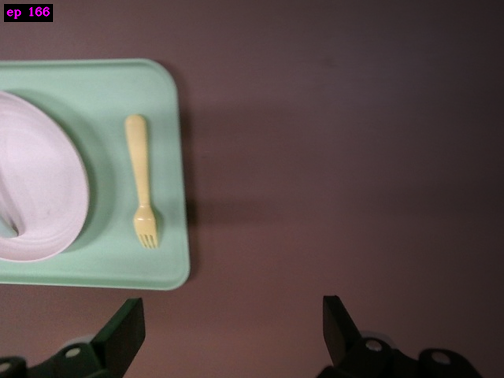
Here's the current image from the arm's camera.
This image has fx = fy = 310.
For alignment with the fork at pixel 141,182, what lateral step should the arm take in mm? 113 to the left
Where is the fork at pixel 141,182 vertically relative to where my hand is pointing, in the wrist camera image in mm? 48 up
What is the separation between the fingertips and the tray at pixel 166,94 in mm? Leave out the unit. 232
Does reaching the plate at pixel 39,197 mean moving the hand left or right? left
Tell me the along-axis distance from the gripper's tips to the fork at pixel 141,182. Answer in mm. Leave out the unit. 184
